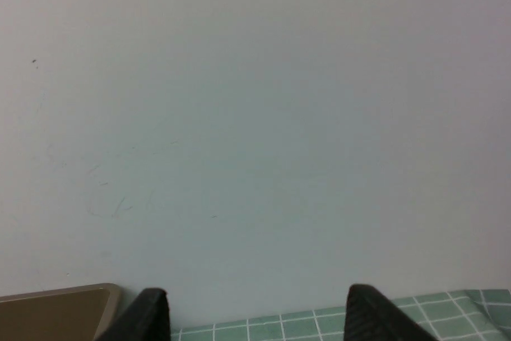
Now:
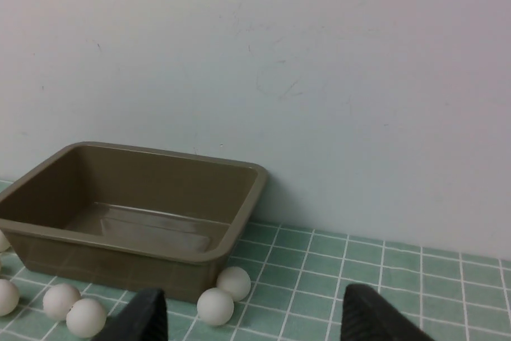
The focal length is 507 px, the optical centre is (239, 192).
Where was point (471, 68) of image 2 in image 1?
[265, 152]
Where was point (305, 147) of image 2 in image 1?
[149, 253]
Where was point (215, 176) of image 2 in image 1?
[68, 306]
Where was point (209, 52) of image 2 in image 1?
[32, 190]
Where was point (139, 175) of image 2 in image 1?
out of view
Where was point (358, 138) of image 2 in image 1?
[194, 232]
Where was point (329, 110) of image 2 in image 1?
[160, 214]
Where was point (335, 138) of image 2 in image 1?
[173, 238]
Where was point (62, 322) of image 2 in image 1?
out of view
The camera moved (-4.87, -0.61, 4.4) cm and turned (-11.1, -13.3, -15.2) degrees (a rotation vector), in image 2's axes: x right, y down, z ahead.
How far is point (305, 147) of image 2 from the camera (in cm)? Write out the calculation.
Same point in image 1: (149, 253)
Lens distortion: small
With the camera's turn undone = (149, 253) rotated by (11.1, 13.3, 15.2) degrees = (267, 145)
Disparity in x = 267 - 305 = -38 px
Pixels from centre = 267 - 239 = 28 px
Depth = (focal length * move right - pixels from centre * move ahead) / disparity = (507 * (-4.87) - 28 * 4.4) / (-38) = (-2469.09 - 123.2) / (-38) = -2592.29 / (-38) = 68.2 cm
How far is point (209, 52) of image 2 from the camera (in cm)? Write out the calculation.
Same point in image 1: (32, 190)
Lens distortion: small
With the camera's turn undone = (32, 190) rotated by (11.1, 13.3, 15.2) degrees = (175, 57)
Disparity in x = 175 - 209 = -34 px
Pixels from centre = 175 - 239 = -64 px
Depth = (focal length * move right - pixels from centre * move ahead) / disparity = (507 * (-4.87) - (-64) * 4.4) / (-34) = (-2469.09 - (-281.6)) / (-34) = -2187.49 / (-34) = 64.3 cm
